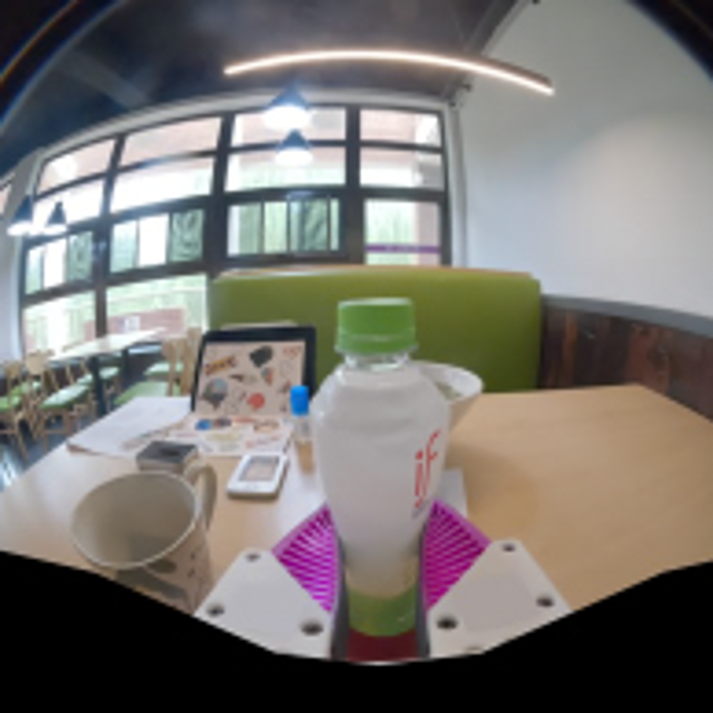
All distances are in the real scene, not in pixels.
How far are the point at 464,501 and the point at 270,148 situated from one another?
3.711 metres

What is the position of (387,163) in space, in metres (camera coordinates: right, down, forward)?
(0.310, -2.168, 3.129)

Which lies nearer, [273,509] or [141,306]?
[273,509]

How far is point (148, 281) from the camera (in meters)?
2.834

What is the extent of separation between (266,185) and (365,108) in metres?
1.486

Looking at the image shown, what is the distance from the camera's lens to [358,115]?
9.561 ft

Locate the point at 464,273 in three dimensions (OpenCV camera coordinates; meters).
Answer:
(0.451, -0.354, 1.275)

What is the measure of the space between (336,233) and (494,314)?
242.1 centimetres

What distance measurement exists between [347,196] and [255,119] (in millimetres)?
1508

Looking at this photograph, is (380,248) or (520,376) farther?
(380,248)

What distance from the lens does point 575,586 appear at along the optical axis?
15.7 cm

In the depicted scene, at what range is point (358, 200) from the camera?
3.198m

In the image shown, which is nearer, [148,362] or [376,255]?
[148,362]

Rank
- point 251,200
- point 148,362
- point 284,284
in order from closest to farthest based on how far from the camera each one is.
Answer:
point 284,284 < point 148,362 < point 251,200

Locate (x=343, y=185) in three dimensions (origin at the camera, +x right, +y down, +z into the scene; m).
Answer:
(-0.167, -1.864, 3.160)

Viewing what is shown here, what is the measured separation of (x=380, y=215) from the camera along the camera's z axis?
10.722ft

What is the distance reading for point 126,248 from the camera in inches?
104.71

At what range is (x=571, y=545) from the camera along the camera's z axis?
0.203 metres

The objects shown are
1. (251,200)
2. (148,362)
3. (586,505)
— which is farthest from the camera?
(251,200)

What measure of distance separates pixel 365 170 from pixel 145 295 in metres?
2.719

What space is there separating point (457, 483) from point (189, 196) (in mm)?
3616

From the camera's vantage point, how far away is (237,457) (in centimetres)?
41.2

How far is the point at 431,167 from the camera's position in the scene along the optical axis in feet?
10.415
